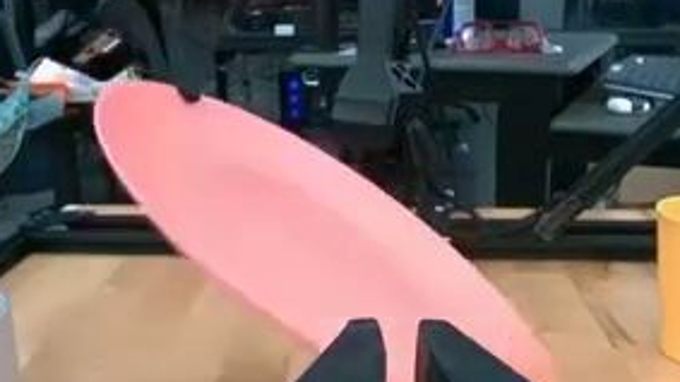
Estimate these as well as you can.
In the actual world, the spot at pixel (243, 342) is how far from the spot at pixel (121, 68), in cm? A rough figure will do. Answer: 22 cm
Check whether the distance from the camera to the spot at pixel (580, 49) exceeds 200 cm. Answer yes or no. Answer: no
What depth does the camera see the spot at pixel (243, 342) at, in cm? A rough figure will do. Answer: 59 cm
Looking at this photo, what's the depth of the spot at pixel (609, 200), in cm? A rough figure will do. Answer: 96 cm
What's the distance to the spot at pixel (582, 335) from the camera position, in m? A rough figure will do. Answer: 0.60 m
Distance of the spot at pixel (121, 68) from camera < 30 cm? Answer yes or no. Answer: no
